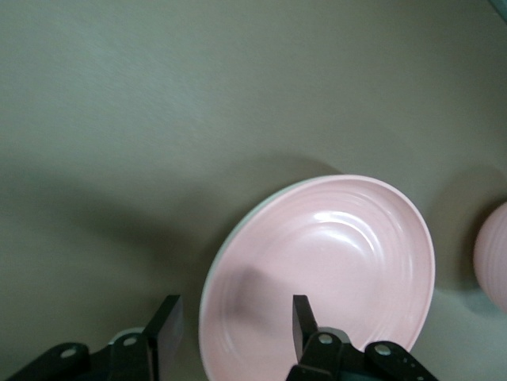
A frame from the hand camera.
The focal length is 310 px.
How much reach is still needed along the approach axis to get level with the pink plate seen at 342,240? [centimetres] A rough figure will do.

8 centimetres

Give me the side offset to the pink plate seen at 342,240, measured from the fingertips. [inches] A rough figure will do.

3 inches right

